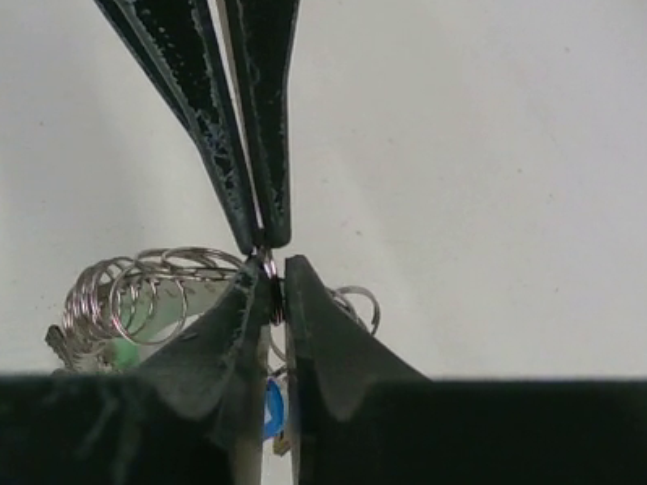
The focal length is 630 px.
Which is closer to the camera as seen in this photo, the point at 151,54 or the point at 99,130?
the point at 151,54

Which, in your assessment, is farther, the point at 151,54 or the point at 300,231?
the point at 300,231

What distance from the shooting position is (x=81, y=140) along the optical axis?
0.342 m

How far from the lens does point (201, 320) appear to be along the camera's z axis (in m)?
0.103

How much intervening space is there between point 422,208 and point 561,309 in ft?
0.342

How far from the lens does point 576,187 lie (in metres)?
0.460

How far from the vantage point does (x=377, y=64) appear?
0.455 meters

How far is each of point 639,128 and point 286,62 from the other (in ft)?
1.613

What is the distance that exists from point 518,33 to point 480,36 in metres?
0.041

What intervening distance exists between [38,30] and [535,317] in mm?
350

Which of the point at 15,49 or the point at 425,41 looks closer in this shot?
the point at 15,49

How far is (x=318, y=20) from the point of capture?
1.501 feet

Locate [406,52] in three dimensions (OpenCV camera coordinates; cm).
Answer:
(6.2, -14.4, 47.3)

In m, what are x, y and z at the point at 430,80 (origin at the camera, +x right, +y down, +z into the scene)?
(0.079, -0.120, 0.466)

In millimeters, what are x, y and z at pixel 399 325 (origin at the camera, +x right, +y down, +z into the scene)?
(41, 45, 355)

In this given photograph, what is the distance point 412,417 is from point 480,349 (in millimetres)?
343

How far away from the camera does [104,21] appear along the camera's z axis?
1.274 feet

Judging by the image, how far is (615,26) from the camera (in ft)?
1.938

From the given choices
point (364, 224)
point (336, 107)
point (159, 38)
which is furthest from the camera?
point (336, 107)

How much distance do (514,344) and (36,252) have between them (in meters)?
0.266

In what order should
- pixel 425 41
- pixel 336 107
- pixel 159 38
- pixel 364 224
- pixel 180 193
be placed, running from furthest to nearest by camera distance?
pixel 425 41
pixel 336 107
pixel 364 224
pixel 180 193
pixel 159 38

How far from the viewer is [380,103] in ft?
1.430

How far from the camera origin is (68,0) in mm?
387
